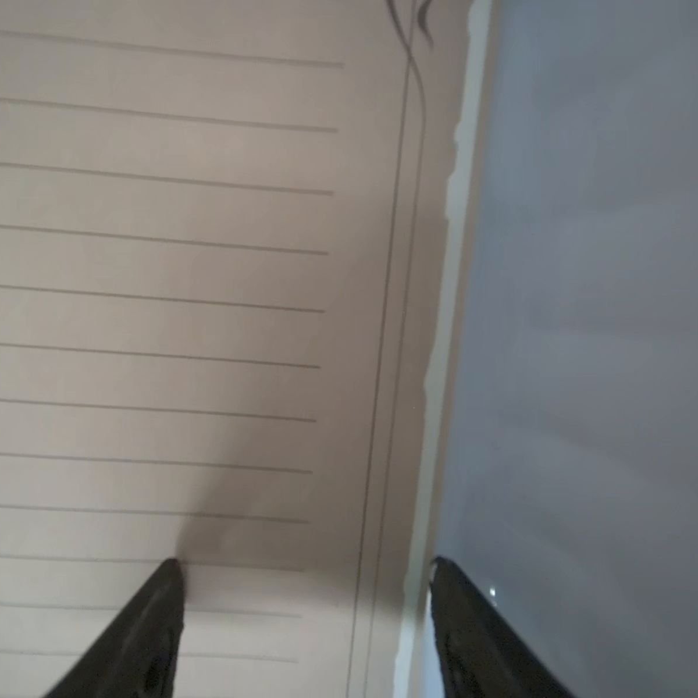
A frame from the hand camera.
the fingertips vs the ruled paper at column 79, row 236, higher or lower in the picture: lower
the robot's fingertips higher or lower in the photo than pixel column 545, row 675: higher
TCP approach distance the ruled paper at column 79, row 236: 2 cm
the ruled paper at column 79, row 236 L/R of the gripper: left
